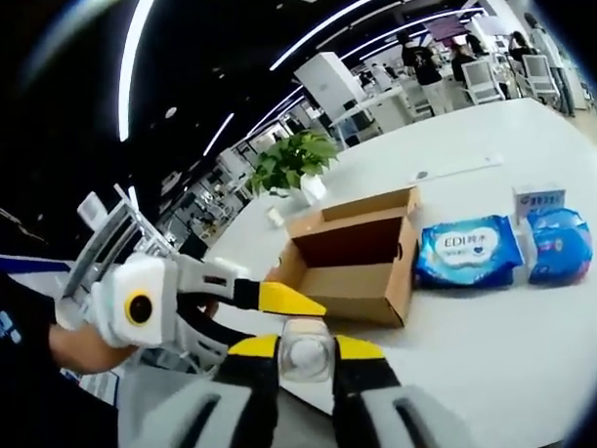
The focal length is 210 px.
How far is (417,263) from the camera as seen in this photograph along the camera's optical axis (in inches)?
10.59

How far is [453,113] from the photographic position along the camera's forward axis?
0.67 m

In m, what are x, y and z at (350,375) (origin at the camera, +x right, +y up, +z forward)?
(0.019, -0.057, 0.061)

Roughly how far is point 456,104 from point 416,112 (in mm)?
750

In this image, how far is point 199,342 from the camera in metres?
0.14

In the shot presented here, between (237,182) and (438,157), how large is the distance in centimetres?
618.2

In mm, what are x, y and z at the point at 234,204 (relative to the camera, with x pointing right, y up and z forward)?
(-1993, 623, 6151)

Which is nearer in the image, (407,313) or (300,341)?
(300,341)

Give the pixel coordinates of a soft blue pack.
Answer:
[470, 251]

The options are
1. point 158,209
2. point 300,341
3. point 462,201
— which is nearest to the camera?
point 300,341

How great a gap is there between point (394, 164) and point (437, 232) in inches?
17.49

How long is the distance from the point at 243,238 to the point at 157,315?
1066 millimetres

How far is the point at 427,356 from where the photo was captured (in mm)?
188

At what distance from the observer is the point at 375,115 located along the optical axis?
9.086 feet

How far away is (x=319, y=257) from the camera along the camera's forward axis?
48.7 centimetres

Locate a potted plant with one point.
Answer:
(292, 163)

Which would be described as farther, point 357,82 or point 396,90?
point 357,82

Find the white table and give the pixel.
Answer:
(492, 331)

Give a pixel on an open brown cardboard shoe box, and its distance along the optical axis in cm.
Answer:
(361,258), 41.3 cm

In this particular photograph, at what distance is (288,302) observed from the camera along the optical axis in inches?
5.25

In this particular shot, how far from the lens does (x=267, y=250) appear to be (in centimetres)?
79.8
